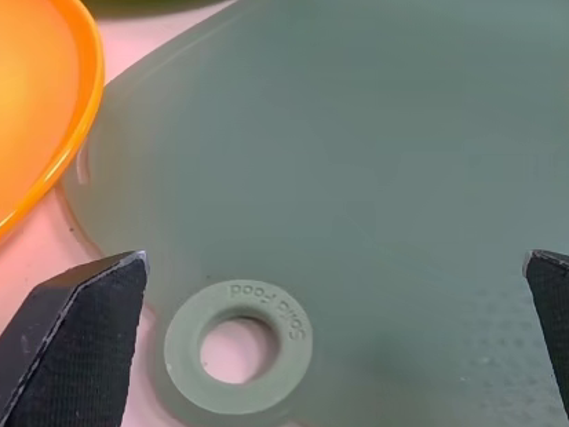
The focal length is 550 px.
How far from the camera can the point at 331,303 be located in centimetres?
14.1

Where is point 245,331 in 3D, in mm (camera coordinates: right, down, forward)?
(-10, 30, 137)

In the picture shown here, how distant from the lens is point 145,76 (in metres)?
0.21

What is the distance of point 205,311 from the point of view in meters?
0.14

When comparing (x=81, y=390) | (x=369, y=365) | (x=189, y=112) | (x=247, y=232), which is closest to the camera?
(x=81, y=390)

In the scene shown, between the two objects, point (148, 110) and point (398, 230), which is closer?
point (398, 230)

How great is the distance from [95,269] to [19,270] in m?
0.08

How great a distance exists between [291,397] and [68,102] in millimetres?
126

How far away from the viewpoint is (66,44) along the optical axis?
203 millimetres

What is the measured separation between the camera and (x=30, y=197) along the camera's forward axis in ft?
0.48

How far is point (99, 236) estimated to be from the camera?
6.19 inches

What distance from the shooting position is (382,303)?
141 mm

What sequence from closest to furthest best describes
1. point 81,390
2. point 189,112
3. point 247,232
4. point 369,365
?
point 81,390 → point 369,365 → point 247,232 → point 189,112

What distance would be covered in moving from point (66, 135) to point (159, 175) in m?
0.03

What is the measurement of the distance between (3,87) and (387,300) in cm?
15.7

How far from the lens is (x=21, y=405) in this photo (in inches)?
2.38

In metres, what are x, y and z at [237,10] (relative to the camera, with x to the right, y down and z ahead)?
(-0.021, -0.090, 0.241)

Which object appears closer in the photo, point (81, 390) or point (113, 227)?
point (81, 390)

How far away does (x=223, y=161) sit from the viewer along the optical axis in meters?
0.18

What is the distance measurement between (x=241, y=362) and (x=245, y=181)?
6.1 centimetres

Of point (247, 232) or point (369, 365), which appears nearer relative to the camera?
point (369, 365)

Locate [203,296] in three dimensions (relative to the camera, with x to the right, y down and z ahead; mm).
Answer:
(-21, 21, 139)

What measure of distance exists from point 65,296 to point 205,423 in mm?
60
